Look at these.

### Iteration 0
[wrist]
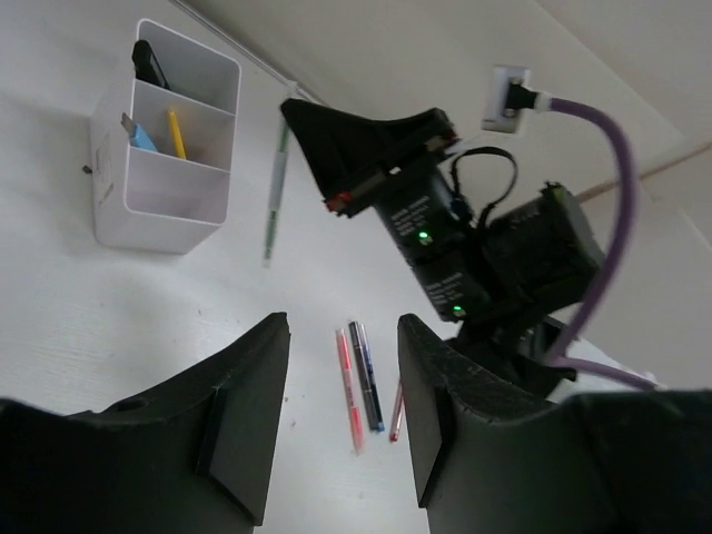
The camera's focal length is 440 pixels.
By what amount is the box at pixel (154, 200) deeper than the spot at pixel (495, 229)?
About 0.129 metres further away.
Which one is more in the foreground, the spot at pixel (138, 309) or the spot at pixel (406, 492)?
The spot at pixel (138, 309) sits closer.
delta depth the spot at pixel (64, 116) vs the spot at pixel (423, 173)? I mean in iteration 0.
0.124 metres farther.

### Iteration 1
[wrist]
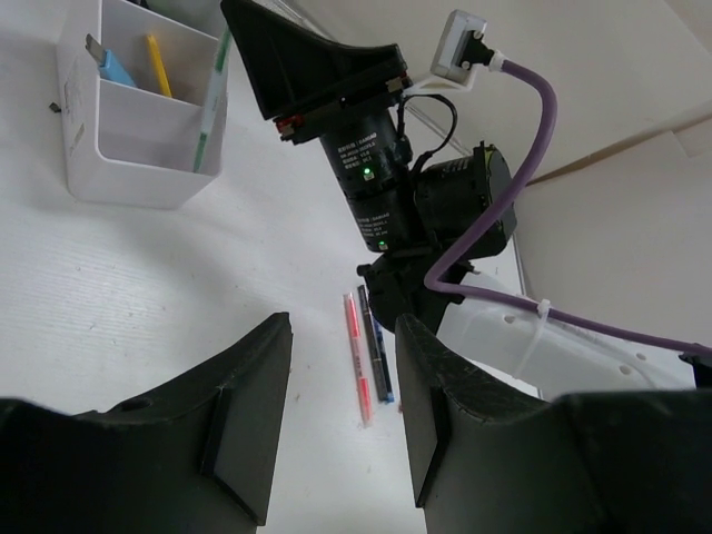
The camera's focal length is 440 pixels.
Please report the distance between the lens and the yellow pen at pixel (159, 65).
Somewhere near 0.325 metres.
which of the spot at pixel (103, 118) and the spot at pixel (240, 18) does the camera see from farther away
The spot at pixel (103, 118), it's more distant.

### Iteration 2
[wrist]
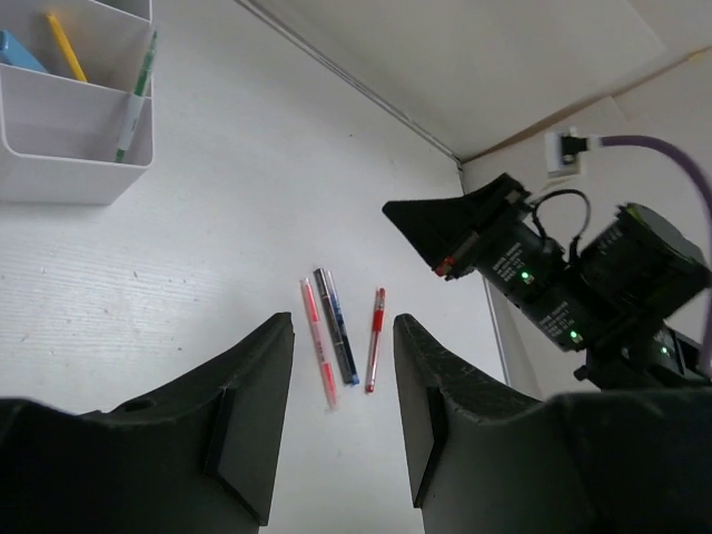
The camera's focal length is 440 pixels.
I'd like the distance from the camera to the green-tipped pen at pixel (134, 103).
That's 0.317 metres.
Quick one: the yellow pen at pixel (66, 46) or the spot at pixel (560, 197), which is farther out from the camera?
The spot at pixel (560, 197) is further.
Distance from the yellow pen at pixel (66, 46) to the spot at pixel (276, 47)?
They're about 0.375 metres apart.

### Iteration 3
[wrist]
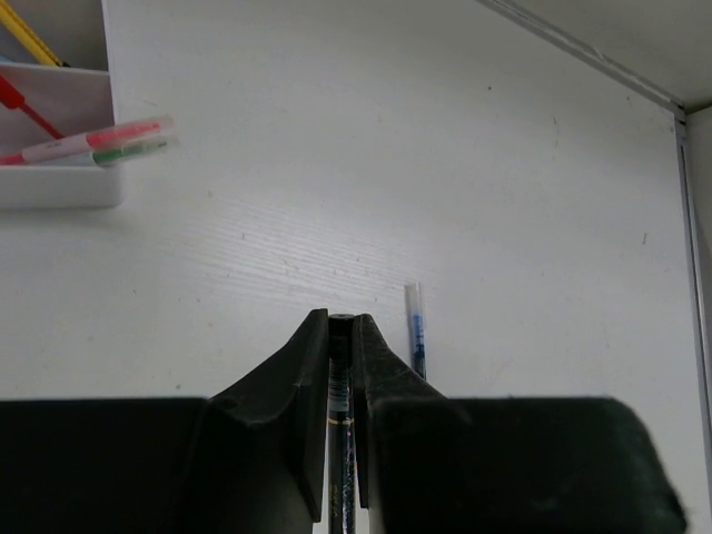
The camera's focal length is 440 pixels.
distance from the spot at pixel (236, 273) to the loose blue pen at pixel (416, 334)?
~0.166 metres
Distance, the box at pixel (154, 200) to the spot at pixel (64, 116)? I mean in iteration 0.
Around 0.118 metres.

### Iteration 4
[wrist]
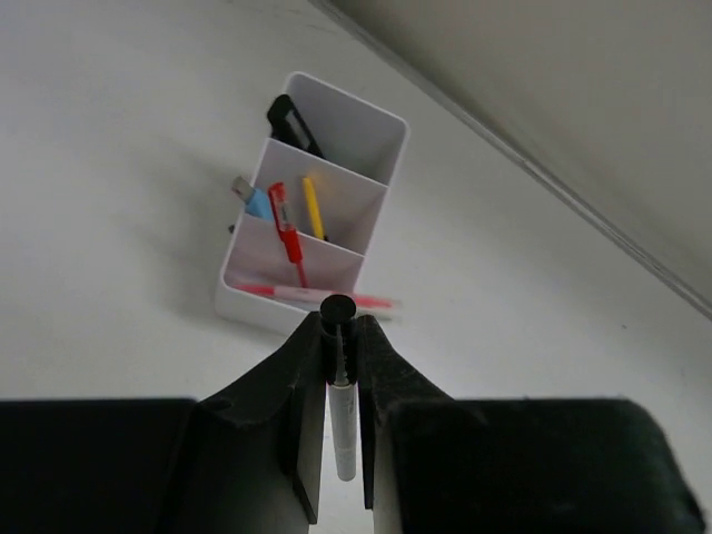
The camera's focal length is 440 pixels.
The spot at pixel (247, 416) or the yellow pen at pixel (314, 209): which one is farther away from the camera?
The yellow pen at pixel (314, 209) sits farther back.
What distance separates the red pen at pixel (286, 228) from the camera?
Maybe 0.292 metres.
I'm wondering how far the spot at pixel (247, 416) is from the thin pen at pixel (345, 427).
My estimate is 0.114 metres.

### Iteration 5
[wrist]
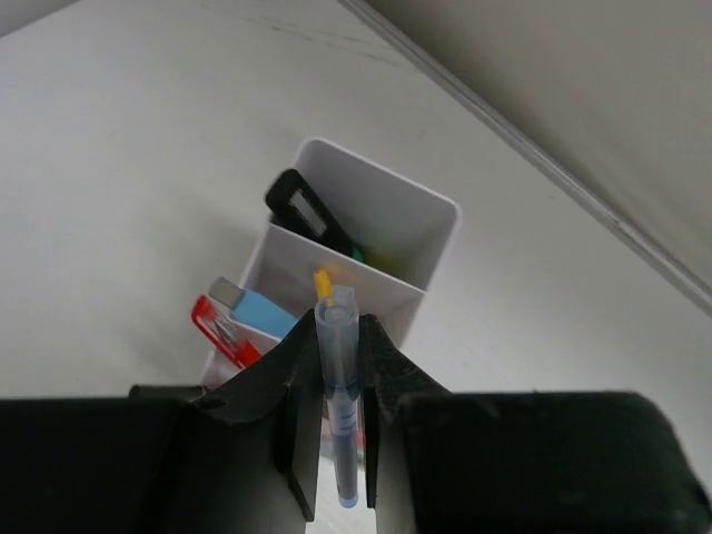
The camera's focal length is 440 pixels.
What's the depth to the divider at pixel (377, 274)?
Somewhere near 0.238 metres.
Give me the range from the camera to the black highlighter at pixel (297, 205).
About 0.224 metres.
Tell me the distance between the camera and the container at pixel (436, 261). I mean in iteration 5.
Maybe 0.245 metres.
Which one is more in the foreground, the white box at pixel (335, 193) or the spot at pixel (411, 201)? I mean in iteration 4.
The nearer one is the white box at pixel (335, 193).
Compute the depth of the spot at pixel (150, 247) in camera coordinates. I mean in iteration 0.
Looks like 0.415 metres.
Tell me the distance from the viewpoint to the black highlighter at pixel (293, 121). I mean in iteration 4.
Around 0.296 metres.
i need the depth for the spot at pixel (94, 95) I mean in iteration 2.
Approximately 0.298 metres.
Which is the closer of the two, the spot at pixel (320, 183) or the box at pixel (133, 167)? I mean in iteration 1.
The box at pixel (133, 167).
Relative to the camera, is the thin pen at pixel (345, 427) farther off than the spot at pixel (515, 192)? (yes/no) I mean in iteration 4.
No.
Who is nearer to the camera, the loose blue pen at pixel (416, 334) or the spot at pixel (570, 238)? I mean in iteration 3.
That would be the loose blue pen at pixel (416, 334).
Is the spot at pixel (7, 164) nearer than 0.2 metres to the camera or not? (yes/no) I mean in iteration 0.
No.
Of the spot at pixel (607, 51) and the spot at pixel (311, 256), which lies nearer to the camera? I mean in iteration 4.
That would be the spot at pixel (311, 256).
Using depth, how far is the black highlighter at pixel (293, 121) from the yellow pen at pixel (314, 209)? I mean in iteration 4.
0.066 metres
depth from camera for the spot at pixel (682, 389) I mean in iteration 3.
Maybe 0.556 metres.
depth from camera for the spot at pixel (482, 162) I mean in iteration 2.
Somewhere near 1.054 metres.
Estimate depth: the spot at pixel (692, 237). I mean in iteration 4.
Approximately 0.587 metres.
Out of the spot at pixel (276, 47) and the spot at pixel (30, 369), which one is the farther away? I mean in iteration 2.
The farther one is the spot at pixel (276, 47).
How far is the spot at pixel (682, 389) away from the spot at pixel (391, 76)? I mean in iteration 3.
0.532 metres
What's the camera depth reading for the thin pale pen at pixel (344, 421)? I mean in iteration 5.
Estimated at 0.147 metres.
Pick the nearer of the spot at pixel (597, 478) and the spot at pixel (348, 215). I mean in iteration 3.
Should be the spot at pixel (597, 478).
